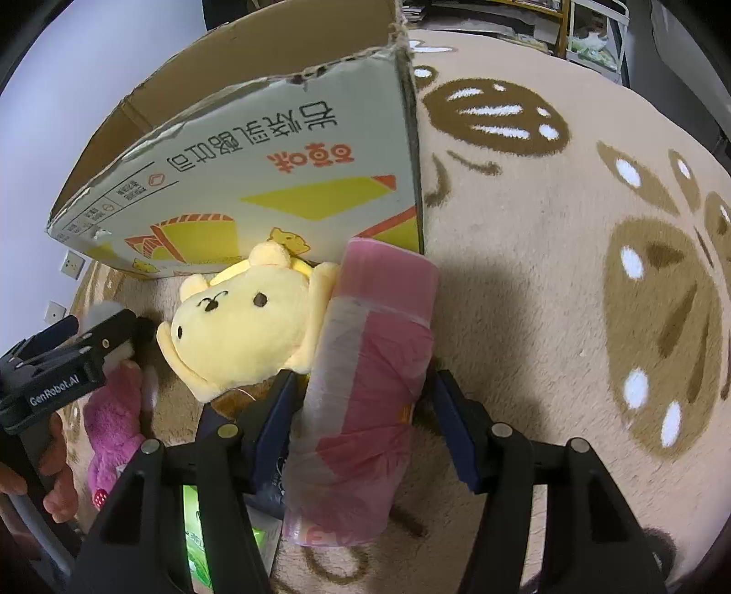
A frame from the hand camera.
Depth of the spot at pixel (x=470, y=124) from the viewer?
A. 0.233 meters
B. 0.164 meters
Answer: B.
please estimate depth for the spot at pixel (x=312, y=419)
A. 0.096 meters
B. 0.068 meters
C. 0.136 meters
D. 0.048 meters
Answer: A.
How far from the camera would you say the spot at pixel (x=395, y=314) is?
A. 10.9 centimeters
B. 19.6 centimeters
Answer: A.
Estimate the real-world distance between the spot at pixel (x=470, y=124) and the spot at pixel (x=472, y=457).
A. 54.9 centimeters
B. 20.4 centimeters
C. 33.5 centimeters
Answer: B.
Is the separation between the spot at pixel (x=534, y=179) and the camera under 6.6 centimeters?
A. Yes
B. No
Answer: B.
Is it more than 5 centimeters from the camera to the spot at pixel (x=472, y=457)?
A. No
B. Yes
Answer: B.
